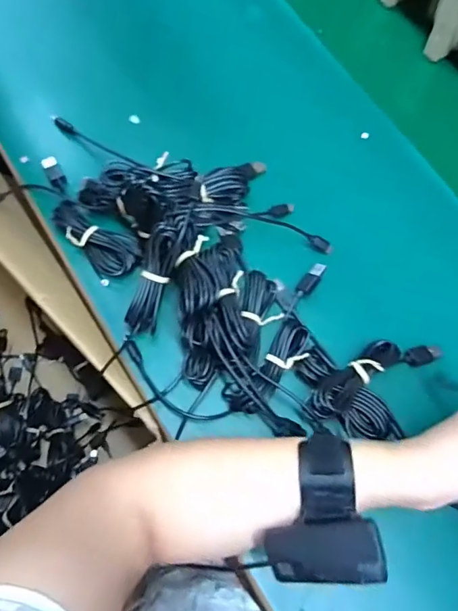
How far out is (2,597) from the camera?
0.721ft

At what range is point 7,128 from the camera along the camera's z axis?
18.75 inches

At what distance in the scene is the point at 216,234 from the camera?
436 millimetres

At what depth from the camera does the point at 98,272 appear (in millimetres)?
425

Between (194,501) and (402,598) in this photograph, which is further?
(402,598)

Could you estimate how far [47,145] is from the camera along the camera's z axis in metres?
0.475

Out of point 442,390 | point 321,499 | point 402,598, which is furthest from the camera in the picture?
point 442,390

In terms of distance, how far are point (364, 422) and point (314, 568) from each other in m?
0.122

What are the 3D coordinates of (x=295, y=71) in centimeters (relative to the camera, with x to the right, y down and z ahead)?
(7.4, -25.9, 54.3)

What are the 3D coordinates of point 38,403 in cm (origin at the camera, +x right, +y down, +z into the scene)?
(-23.6, 12.2, 60.7)

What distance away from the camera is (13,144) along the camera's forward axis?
18.35 inches

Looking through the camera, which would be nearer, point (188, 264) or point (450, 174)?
point (188, 264)

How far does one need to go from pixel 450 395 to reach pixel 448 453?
0.102 metres

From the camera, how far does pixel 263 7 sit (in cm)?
55.0

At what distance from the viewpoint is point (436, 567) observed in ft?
1.234

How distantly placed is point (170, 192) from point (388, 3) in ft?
1.196

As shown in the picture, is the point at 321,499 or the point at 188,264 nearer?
the point at 321,499

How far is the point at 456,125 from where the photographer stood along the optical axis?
544 mm

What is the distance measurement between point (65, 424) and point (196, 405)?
29.0cm

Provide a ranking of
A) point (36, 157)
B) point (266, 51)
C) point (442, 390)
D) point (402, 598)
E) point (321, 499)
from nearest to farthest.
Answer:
point (321, 499) → point (402, 598) → point (442, 390) → point (36, 157) → point (266, 51)

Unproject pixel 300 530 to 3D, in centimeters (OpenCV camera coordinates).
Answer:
(4.5, 14.3, 31.2)

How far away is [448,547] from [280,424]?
16.3cm

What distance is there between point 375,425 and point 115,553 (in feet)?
0.688
